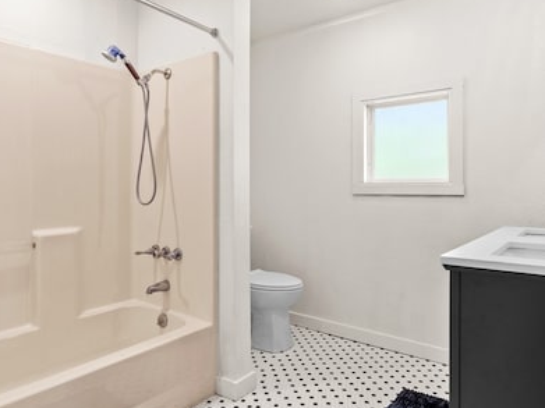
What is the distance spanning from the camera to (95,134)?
2.53 meters

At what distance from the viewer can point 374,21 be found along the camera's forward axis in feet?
9.39

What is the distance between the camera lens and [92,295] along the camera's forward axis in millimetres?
2540

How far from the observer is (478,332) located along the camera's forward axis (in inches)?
53.2

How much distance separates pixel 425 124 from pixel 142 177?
73.5 inches

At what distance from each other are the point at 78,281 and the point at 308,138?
1843mm

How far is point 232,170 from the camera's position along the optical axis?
215cm

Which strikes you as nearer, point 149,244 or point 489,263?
point 489,263

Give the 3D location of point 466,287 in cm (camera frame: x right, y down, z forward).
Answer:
(62, 27, 137)

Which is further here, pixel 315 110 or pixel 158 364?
pixel 315 110

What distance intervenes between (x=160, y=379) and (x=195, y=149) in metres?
1.15

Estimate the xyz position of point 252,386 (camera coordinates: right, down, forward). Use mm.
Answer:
(-103, 965, 2279)

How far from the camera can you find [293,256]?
3.33 meters

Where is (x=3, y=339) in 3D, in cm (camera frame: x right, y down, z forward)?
(-135, 68, 216)

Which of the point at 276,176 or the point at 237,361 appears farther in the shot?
the point at 276,176

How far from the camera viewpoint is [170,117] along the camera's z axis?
2421 mm

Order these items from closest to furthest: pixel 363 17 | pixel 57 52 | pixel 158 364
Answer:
pixel 158 364 < pixel 57 52 < pixel 363 17

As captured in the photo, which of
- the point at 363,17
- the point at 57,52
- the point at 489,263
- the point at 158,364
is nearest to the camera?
the point at 489,263

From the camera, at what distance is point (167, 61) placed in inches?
97.6

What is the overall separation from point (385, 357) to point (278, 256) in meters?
1.11

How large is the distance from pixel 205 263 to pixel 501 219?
1702 mm

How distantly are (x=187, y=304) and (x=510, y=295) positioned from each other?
161 centimetres

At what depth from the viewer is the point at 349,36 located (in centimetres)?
298
